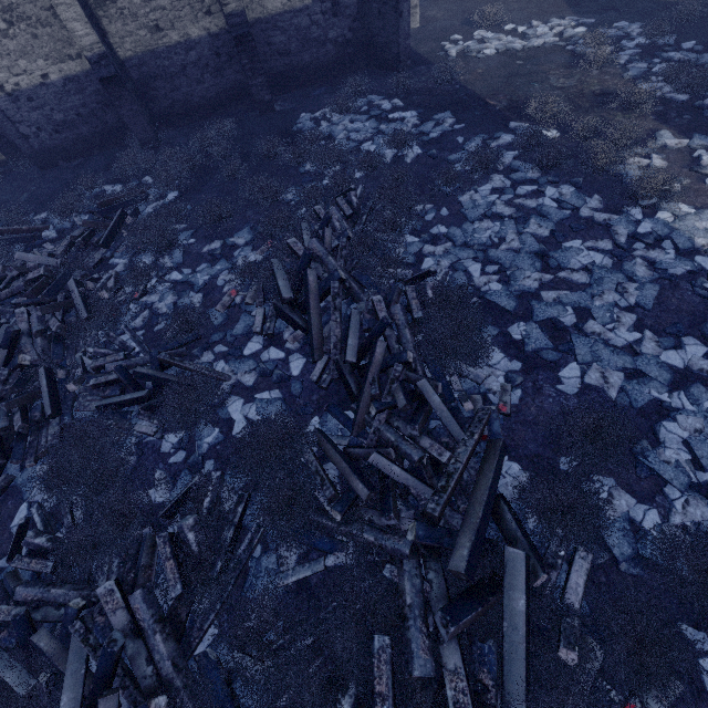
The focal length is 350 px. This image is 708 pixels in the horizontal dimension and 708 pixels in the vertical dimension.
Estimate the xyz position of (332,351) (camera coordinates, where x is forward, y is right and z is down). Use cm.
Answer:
(635, -39, -5)

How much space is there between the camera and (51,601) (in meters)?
4.84

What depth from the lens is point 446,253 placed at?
7.47 m

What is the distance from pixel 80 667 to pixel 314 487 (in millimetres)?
3442

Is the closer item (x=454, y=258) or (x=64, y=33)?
(x=454, y=258)

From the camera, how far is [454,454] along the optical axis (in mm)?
4949

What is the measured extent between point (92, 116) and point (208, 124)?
384 cm

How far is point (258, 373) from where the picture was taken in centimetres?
663

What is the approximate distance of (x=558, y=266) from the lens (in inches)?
273

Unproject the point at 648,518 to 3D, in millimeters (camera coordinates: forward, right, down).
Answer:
(4457, 3712, 2068)

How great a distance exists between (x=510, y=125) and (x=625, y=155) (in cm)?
297

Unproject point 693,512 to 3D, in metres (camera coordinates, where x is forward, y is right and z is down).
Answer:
(4.41, 4.22, 1.98)

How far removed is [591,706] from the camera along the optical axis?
365 cm

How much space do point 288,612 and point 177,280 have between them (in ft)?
23.9

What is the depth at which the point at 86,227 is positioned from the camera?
984cm

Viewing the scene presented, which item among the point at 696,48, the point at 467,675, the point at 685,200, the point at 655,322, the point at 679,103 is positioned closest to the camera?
the point at 467,675

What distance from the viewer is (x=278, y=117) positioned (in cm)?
1243

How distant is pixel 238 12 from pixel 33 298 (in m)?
10.0

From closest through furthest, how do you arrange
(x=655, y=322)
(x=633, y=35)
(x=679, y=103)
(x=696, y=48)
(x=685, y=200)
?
(x=655, y=322) < (x=685, y=200) < (x=679, y=103) < (x=696, y=48) < (x=633, y=35)

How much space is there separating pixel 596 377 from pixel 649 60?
37.4ft

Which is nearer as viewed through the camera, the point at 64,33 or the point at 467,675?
the point at 467,675

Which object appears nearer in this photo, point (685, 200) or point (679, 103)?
point (685, 200)

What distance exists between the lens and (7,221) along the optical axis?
37.9 ft
